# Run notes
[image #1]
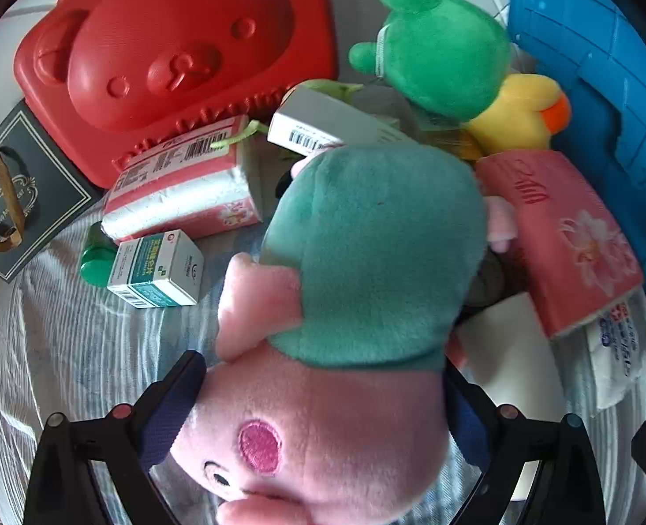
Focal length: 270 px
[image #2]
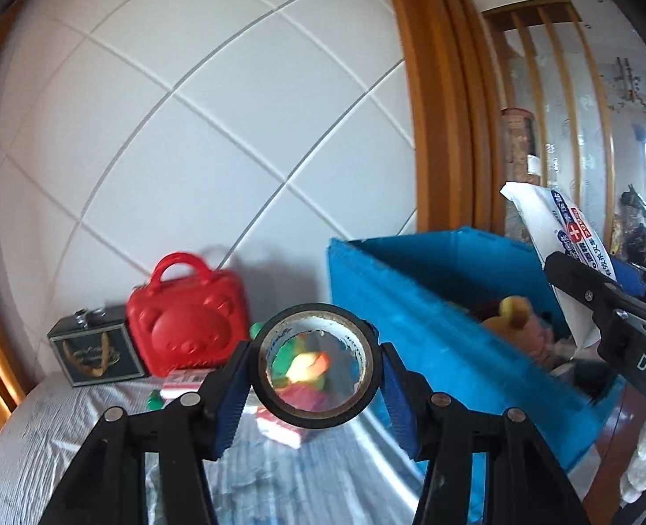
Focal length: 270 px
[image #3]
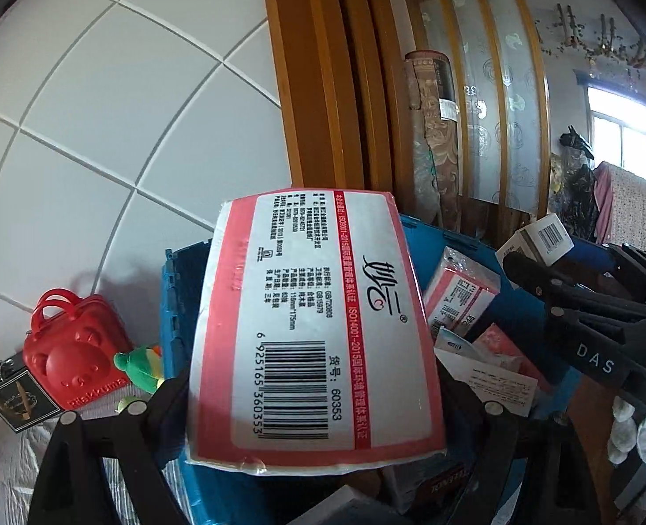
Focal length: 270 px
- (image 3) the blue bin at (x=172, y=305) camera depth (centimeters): 27.1
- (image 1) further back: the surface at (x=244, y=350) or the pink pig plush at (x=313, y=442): surface at (x=244, y=350)
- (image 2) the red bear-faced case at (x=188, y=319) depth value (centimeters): 51.6
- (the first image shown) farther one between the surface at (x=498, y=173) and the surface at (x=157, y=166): surface at (x=157, y=166)
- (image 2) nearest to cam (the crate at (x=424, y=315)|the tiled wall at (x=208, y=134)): crate
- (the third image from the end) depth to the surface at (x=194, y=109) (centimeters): 17.7
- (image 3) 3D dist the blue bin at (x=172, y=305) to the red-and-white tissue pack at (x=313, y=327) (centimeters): 24.7
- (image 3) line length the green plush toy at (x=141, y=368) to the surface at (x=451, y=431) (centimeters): 52.5
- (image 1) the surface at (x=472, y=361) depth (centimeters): 10.0
